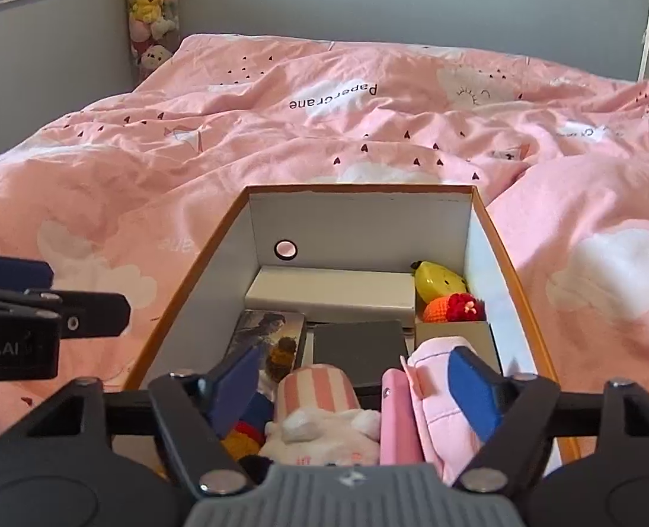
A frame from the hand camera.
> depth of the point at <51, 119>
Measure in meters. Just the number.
1.531
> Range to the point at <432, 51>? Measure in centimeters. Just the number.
113.4
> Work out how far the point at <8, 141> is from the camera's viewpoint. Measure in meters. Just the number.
1.319
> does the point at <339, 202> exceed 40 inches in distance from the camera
No.
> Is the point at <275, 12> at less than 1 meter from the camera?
No.
